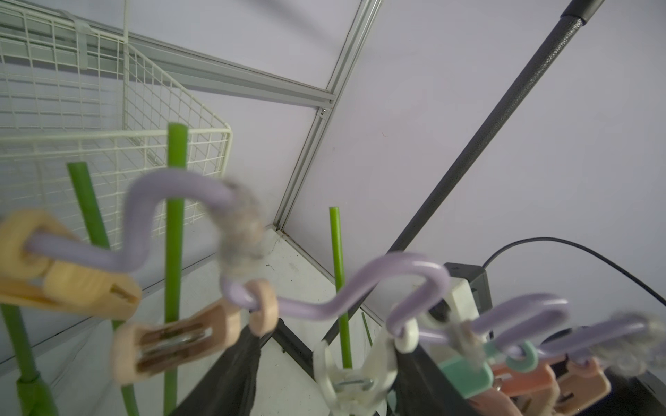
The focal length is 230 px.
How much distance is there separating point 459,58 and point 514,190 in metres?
0.270

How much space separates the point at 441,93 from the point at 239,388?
56.4 cm

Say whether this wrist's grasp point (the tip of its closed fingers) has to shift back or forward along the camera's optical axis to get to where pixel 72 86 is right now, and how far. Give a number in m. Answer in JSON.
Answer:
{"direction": "forward", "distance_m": 0.118}

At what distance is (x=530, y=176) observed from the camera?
17.80 inches

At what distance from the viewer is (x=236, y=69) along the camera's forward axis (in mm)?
329

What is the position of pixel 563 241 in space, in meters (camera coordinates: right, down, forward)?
(0.449, 0.064, 0.444)

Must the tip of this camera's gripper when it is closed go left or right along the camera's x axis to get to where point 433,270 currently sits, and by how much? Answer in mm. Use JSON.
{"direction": "right", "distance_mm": 31}

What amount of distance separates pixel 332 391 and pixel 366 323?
58.4cm

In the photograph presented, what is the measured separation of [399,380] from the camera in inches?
3.40

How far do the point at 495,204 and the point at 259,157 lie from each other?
1.681 ft

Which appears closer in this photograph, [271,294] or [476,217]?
[271,294]

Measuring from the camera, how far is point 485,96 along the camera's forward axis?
1.494 ft

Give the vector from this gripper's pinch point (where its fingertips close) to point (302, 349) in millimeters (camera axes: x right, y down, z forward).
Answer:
(-49, 215, 361)

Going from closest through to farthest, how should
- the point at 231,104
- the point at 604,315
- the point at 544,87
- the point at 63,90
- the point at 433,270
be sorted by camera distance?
the point at 433,270 → the point at 63,90 → the point at 231,104 → the point at 544,87 → the point at 604,315

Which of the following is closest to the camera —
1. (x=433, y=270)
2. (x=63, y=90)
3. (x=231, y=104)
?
(x=433, y=270)

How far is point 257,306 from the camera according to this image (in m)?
0.072

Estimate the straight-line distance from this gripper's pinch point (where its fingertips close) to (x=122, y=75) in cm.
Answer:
28.6

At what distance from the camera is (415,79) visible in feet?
1.653

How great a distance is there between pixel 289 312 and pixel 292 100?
1.498 ft

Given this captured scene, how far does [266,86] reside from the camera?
39.5cm

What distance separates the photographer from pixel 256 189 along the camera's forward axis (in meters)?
0.576

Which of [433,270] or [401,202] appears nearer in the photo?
[433,270]

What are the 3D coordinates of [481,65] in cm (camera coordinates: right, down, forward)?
(29.5, -25.0, 44.6)

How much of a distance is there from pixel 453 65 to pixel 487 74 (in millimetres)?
65

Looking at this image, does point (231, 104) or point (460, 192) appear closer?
point (231, 104)

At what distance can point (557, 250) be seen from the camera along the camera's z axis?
1.511 ft

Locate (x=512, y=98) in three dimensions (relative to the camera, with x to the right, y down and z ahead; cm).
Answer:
(17.1, -9.3, 21.6)
